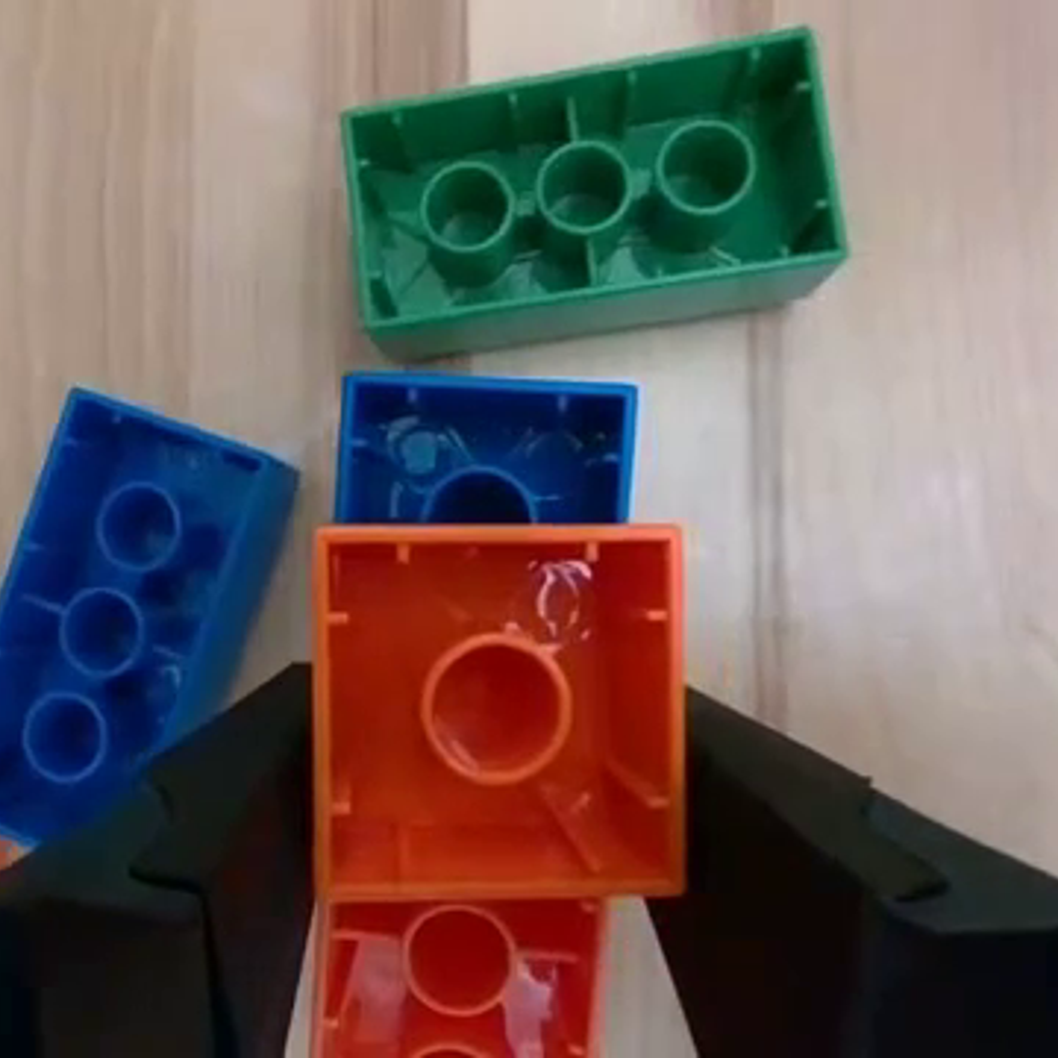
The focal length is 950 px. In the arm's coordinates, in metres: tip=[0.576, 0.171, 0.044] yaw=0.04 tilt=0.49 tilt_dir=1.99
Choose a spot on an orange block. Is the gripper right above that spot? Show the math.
Orange block: pixel (498, 706)
Spot straight below the gripper: (484, 693)
Gap right in the picture ≈ 0.003 m
Gap up in the picture ≈ 0.000 m
Picture right, in the arm's axes = (cos(yaw), sin(yaw)) = (cos(0.04), sin(0.04)) = (0.999, 0.040)
Picture up, in the arm's axes = (-sin(yaw), cos(yaw)) = (-0.040, 0.999)
Move = gap right × picture right + gap up × picture up = 0.003 × (0.999, 0.040) + 0.000 × (-0.040, 0.999) = (0.003, 0.000) m
New position = tip + move = (0.576, 0.171) + (0.003, 0.000) = (0.579, 0.171) m
Distance to move = √(0.003² + 0.000²) = 0.003 m
Lined up (within 0.02 m)? 0.003 < 0.02, so yes
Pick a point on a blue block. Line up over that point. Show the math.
Blue block: pixel (110, 653)
Spot straight below the gripper: (484, 693)
Gap right in the picture ≈ -0.058 m
Gap up in the picture ≈ 0.003 m
Picture right, in the arm's axes = (cos(yaw), sin(yaw)) = (cos(0.04), sin(0.04)) = (0.999, 0.040)
Picture up, in the arm's axes = (-sin(yaw), cos(yaw)) = (-0.040, 0.999)
Move = gap right × picture right + gap up × picture up = -0.058 × (0.999, 0.040) + 0.003 × (-0.040, 0.999) = (-0.058, 0.001) m
New position = tip + move = (0.576, 0.171) + (-0.058, 0.001) = (0.518, 0.172) m
Distance to move = √((-0.058)² + 0.001²) = 0.058 m
Lined up before the move (within 0.02 m)? 0.058 ≥ 0.02, so no
